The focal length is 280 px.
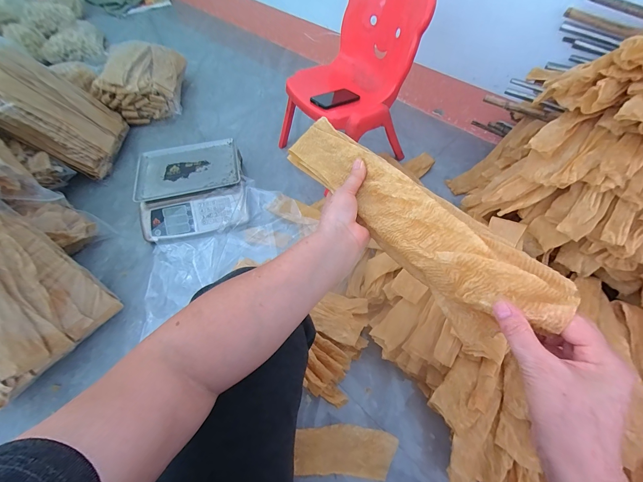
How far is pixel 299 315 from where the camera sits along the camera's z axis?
0.303m

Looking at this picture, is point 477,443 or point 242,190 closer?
point 477,443

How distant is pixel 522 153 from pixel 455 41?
0.605 metres

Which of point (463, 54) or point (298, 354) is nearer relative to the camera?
point (298, 354)

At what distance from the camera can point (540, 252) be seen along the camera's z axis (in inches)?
26.97

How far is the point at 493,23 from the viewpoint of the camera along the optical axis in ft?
3.130

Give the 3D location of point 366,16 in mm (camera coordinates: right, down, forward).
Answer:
(141, -709, 873)

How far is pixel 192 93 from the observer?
1376mm

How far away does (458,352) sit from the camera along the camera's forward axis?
0.596m

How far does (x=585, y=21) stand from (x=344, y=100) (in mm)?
683

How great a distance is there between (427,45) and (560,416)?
4.304 feet

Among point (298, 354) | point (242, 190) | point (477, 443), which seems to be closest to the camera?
point (298, 354)

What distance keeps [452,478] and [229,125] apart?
53.48 inches

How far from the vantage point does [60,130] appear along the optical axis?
2.973 feet

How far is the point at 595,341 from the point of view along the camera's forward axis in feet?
0.700

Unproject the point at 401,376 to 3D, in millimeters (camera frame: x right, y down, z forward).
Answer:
(198, 335, 685)

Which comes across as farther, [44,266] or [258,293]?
[44,266]

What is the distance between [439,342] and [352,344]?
0.197 meters

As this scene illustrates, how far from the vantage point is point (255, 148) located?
1145 millimetres

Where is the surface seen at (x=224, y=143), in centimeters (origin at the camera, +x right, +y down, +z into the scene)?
(-35.6, -35.7, 101.1)

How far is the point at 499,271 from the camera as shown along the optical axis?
0.259 meters

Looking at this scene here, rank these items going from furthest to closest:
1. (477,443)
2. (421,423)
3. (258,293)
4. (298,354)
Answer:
1. (421,423)
2. (477,443)
3. (298,354)
4. (258,293)

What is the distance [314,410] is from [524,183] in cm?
74.6
